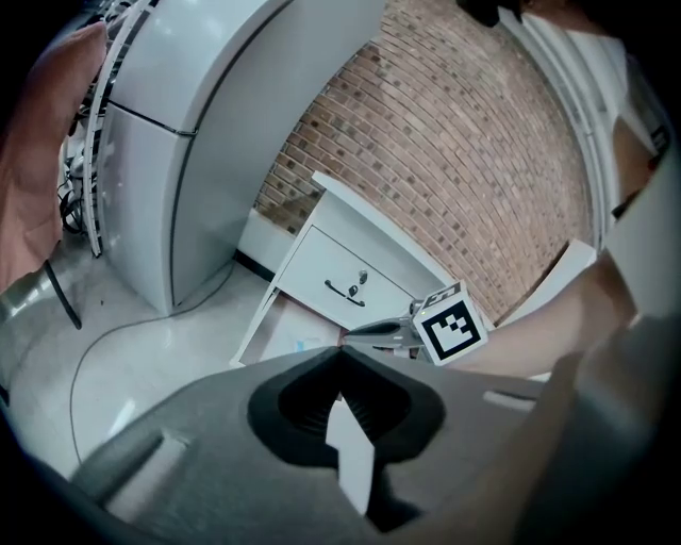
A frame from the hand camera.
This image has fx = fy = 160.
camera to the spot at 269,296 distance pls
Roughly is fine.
About 42 centimeters
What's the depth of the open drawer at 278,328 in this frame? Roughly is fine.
About 49 centimeters
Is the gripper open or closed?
It's hard to tell from this view whether the gripper is open or closed.
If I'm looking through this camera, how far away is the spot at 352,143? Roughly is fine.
About 65 centimeters
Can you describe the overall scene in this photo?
This is a wide, fisheye view of a room with a pale, shiny floor and a wall with a brick pattern. A tall grey fridge-like cabinet stands on the left, next to a small white cabinet with drawers. Part of a dark grey device fills the bottom of the view, and a cable runs across the floor.
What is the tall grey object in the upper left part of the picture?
A fridge or tall cabinet
